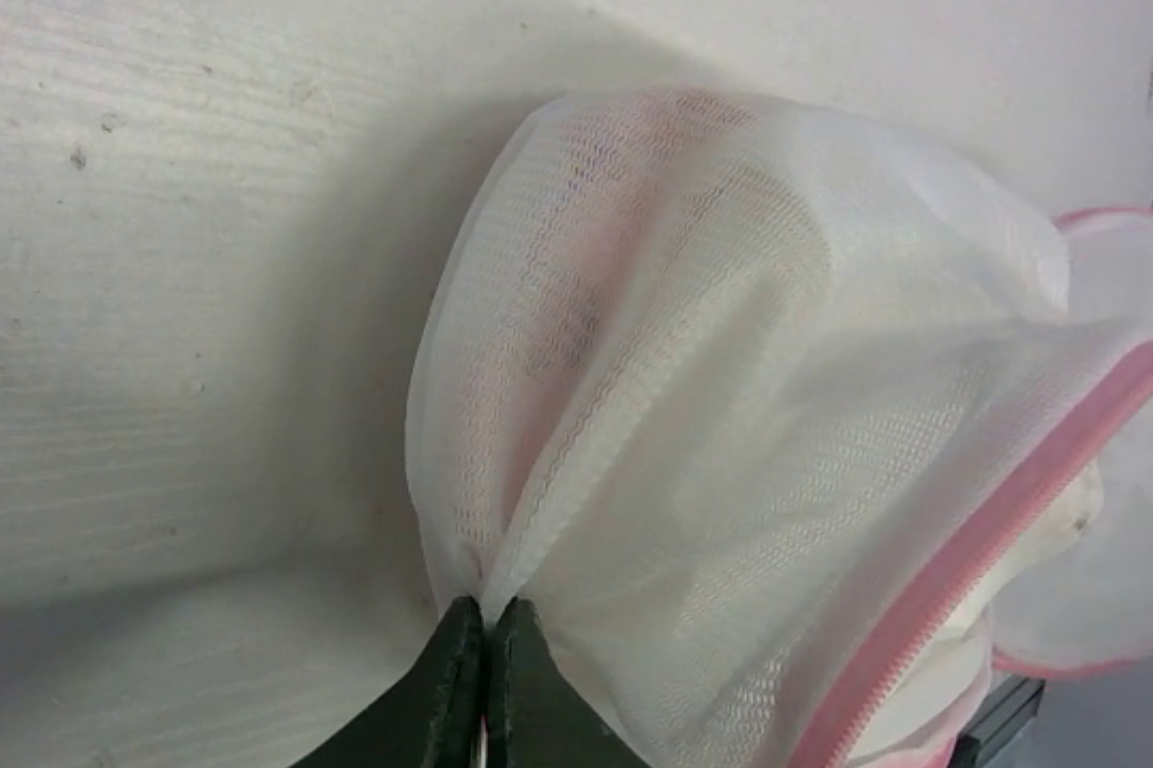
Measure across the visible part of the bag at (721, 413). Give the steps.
True size ≈ 10.6 cm
Opposite edges: (452, 256), (991, 572)
Size in the image = √((991 − 452)² + (572 − 256)²) = 625 px
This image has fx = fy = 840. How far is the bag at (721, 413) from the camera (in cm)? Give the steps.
Distance = focal length × true size / size in the image = 840 × 10.6 / 625 = 14.2 cm
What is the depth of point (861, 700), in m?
0.13
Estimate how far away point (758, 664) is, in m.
0.14
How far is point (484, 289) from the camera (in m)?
0.14
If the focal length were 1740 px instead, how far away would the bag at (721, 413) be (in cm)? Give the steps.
Distance = focal length × true size / size in the image = 1740 × 10.6 / 625 = 29.5 cm
